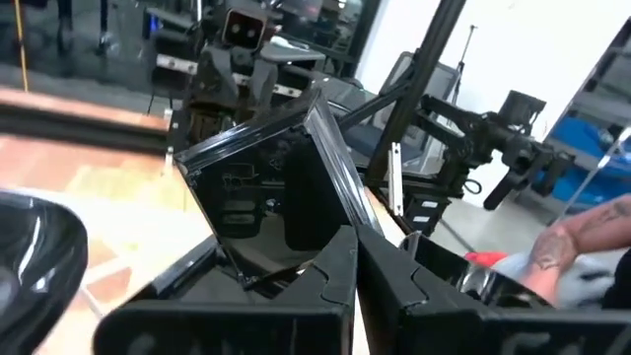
- the spot at (409, 108) observed depth (centimeters): 64.0
- estimated depth of the spot at (531, 18) (centimeters): 291.9
- the spot at (189, 136)-to-spot at (35, 76) depth gap (centimeters): 183.0
- the spot at (105, 215) vs the spot at (263, 162) depth delta (centimeters): 26.0
- distance from the spot at (263, 162) to the glossy black square plate at (266, 177) (centimeters): 0.6
- camera distance difference the spot at (19, 151) vs the glossy black square plate at (266, 177) (centimeters): 30.7
- spatial distance the spot at (35, 76) to the spot at (531, 18) (centimeters): 421.6
- true distance the spot at (189, 136) to the spot at (105, 215) (centimeters): 21.5
